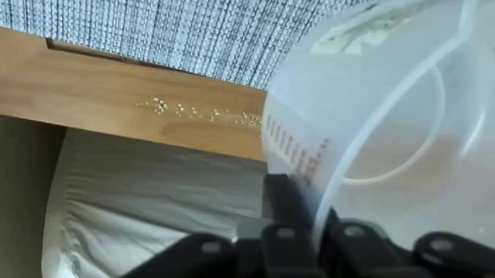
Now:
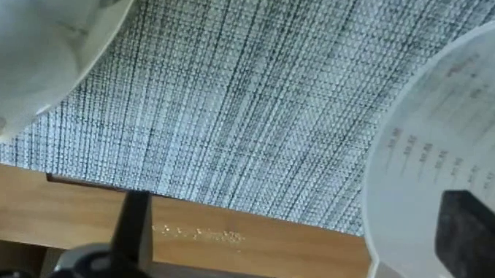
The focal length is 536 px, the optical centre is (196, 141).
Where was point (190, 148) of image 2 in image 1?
[207, 11]
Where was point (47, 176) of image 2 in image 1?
[46, 42]
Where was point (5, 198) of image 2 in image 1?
[4, 67]
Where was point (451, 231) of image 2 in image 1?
on the gripper
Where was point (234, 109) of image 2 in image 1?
out of view
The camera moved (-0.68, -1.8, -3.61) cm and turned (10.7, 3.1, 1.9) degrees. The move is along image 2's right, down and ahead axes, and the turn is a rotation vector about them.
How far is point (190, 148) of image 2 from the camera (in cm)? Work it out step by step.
In image 1: (207, 11)
Lens distortion: small
Corrected for the turn = (207, 11) rotated by (-10.7, -3.1, -1.9) degrees = (175, 114)
Parallax in y = 114 - 148 = -34 px
Pixels from centre = 114 - 141 = -27 px
Depth = (focal length × move down - pixels from centre × move ahead) / parallax = (536 × (-1.8) - (-27) × (-3.61)) / (-34) = (-964.8 - 97.47) / (-34) = -1062.27 / (-34) = 31.2 cm
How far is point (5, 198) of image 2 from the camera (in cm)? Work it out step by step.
In image 1: (4, 67)
Lens distortion: small
Corrected for the turn = (4, 67) rotated by (-10.7, -3.1, -1.9) degrees = (-29, 174)
Parallax in x = -29 - 5 = -34 px
Pixels from centre = -29 - 196 = -225 px
Depth = (focal length × move right - pixels from centre × move ahead) / parallax = (536 × (-0.68) - (-225) × (-3.61)) / (-34) = (-364.48 - 812.25) / (-34) = -1176.73 / (-34) = 34.6 cm
